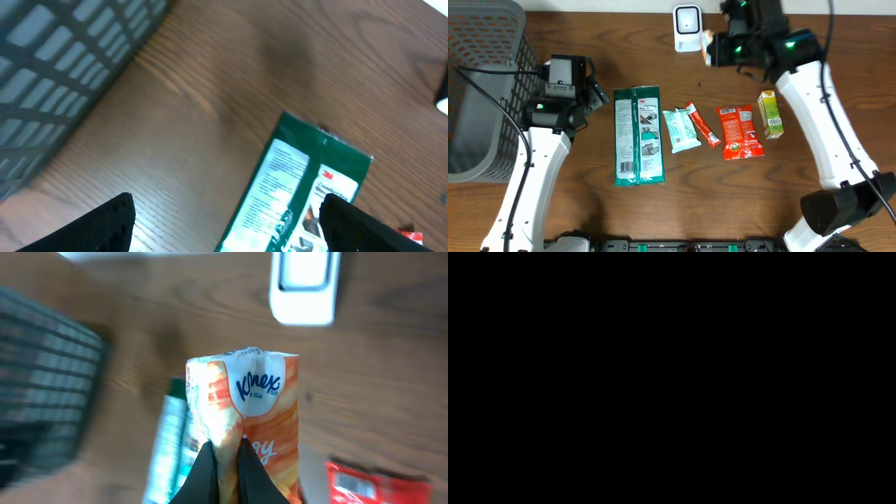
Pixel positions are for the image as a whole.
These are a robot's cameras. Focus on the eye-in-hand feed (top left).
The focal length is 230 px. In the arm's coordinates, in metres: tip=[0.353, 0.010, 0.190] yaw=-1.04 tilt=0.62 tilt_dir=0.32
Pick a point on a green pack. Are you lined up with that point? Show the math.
Green pack: pixel (307, 189)
Spot straight below the gripper: (202, 175)
Offset right in the picture ~ 0.133 m
Offset up in the picture ~ -0.017 m
Picture right, in the arm's axes = (cos(yaw), sin(yaw)) = (cos(-1.04), sin(-1.04)) = (0.506, -0.862)
Picture up, in the arm's axes = (-sin(yaw), cos(yaw)) = (0.862, 0.506)
Move = offset right * picture right + offset up * picture up = 0.133 * (0.506, -0.862) + (-0.017) * (0.862, 0.506) = (0.053, -0.123) m
Target = tip + move = (0.353, 0.010) + (0.053, -0.123) = (0.406, -0.113) m
Distance to move = sqrt(0.053**2 + (-0.123)**2) = 0.134 m
Lined up (within 0.02 m)? 0.134 >= 0.02, so no
